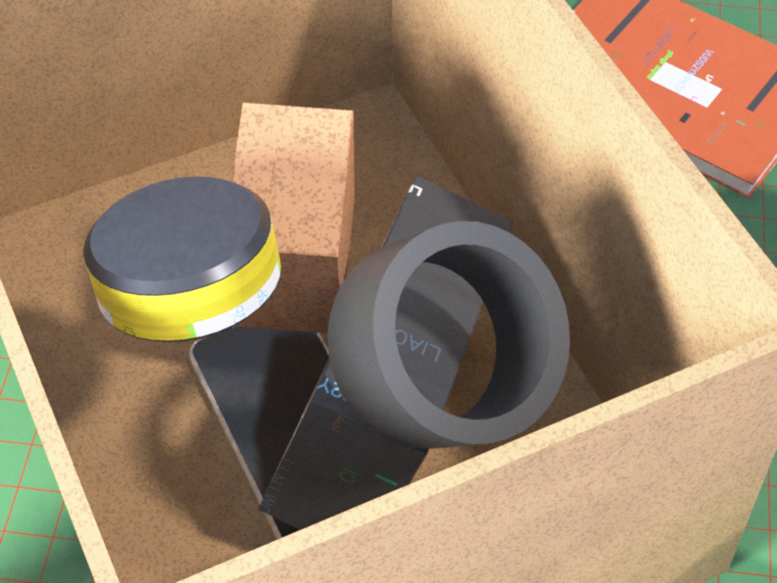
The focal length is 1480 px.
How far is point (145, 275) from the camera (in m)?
0.634
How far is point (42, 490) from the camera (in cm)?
80.2
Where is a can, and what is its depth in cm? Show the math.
Pixel: (183, 259)
Endpoints: (92, 285), (274, 233)
Apparent span = sqrt((274 - 92)**2 + (285 - 233)**2) = 189 px
Physical span ~ 8.3 cm
Distance = focal length * physical span / apparent span = 1480 * 8.3 / 189 = 65.0 cm
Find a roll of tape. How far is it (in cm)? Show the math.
Pixel: (514, 316)
Endpoints: (337, 383), (562, 298)
Apparent span = sqrt((562 - 337)**2 + (383 - 298)**2) = 241 px
Physical span ~ 10.7 cm
Distance = focal length * physical span / apparent span = 1480 * 10.7 / 241 = 65.7 cm
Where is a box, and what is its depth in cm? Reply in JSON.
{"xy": [300, 205], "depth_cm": 71.5}
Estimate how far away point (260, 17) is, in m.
0.881
